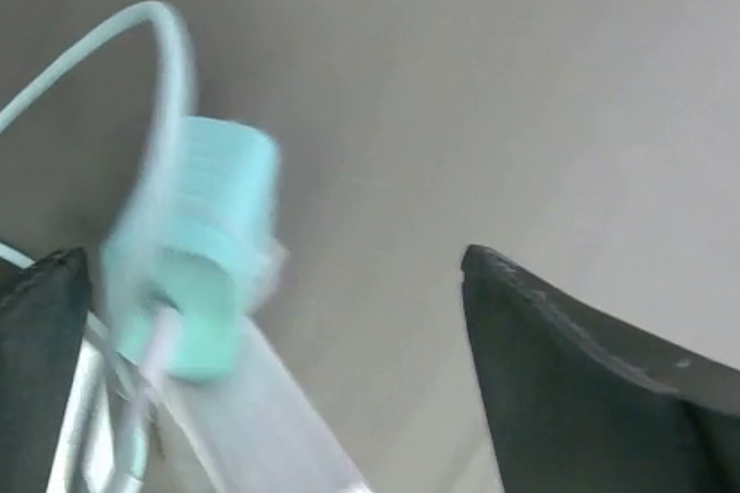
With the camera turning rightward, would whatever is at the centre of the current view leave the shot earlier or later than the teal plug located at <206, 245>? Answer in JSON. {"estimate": "later"}
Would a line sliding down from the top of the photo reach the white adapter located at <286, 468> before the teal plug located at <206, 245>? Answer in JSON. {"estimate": "no"}
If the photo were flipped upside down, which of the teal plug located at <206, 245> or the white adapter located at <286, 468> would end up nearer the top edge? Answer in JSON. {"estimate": "the white adapter"}
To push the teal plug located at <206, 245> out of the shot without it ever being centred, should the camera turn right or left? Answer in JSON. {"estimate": "right"}
